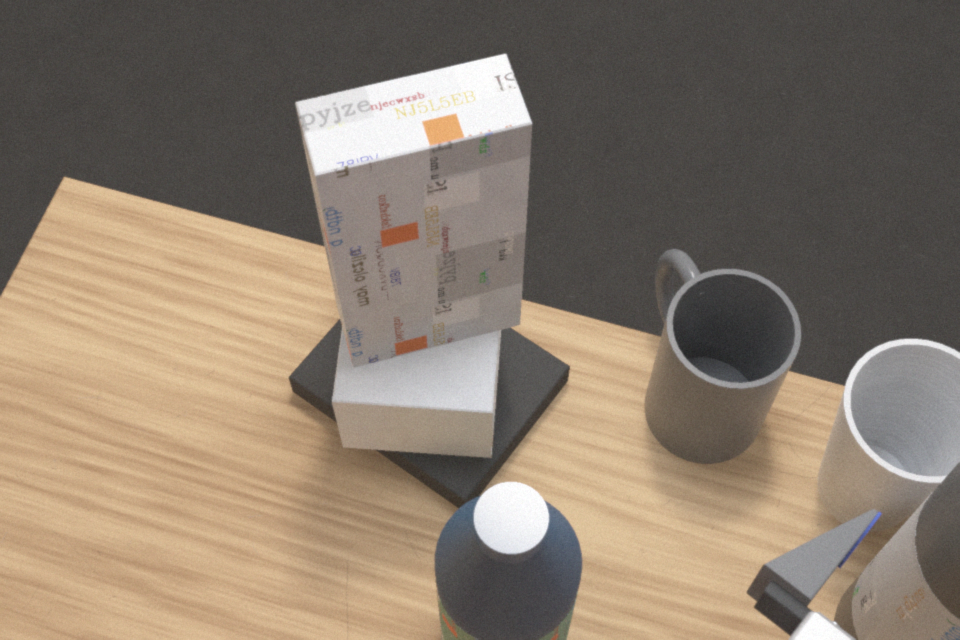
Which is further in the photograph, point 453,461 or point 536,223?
point 536,223

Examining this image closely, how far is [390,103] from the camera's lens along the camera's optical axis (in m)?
0.542

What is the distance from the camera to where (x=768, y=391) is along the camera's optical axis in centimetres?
67.7

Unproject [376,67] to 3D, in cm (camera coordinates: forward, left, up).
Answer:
(205.3, 15.9, 38.7)

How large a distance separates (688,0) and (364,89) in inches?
65.50

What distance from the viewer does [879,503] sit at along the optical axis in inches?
26.88

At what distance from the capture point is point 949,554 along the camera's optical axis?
0.541 meters

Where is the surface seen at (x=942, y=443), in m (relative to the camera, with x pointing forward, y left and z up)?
(0.705, -0.244, -0.065)

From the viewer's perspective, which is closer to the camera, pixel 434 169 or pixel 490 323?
pixel 434 169

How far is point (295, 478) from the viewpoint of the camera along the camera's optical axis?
751 millimetres

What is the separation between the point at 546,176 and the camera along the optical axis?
1.963m

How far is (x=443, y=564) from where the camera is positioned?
581 mm

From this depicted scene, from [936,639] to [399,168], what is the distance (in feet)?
1.031

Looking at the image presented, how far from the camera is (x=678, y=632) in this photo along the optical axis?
71.1cm

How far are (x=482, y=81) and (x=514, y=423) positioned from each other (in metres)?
0.250

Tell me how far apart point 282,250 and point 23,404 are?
17.5cm

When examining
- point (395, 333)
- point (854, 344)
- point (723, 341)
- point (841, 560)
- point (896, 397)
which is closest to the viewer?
point (841, 560)
